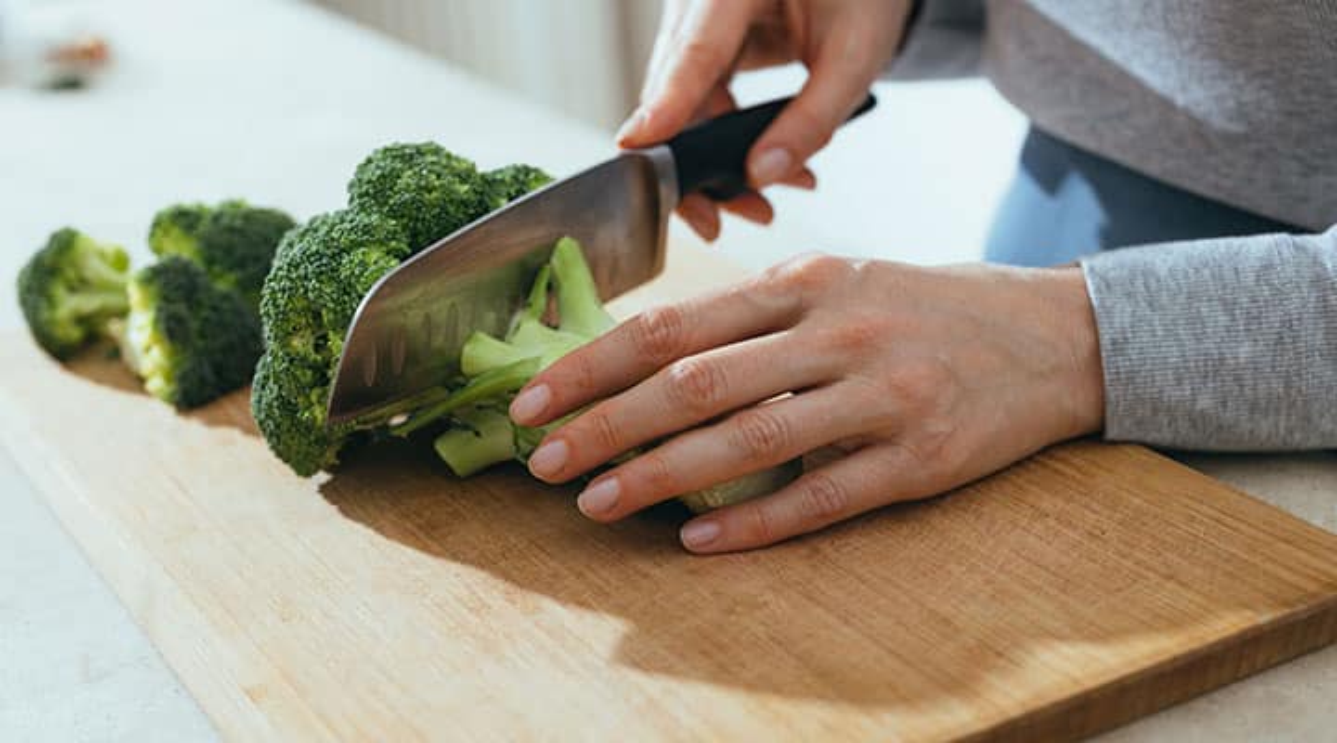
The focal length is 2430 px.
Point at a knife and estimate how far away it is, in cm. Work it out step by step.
Position in the image: (513, 255)
Edge pixels: (331, 385), (869, 95)
Size in pixels = √((869 − 331)² + (385 − 95)²) = 611 px
Real size ≈ 27.0 cm
Depth = focal length × real size / size in pixels = 2430 × 27.0 / 611 = 107.4 cm
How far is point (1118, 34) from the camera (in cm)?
123.0
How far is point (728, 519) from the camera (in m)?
1.00
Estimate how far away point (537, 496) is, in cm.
105.8
